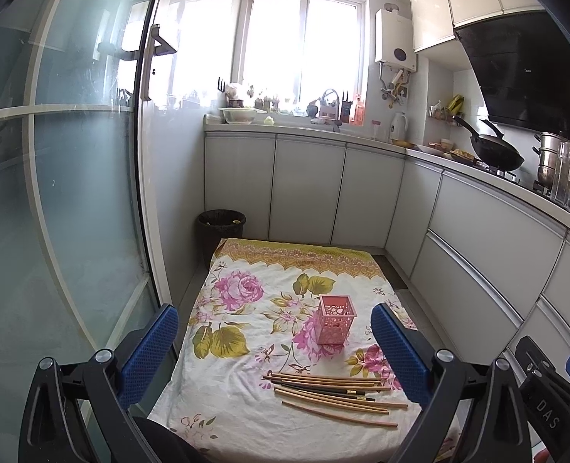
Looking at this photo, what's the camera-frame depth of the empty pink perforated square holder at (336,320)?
0.487m
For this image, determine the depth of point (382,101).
1.630m
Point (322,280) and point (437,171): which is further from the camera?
point (437,171)
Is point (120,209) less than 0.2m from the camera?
no
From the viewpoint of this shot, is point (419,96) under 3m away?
yes
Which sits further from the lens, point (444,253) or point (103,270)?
point (444,253)
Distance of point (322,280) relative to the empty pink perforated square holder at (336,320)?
0.284m
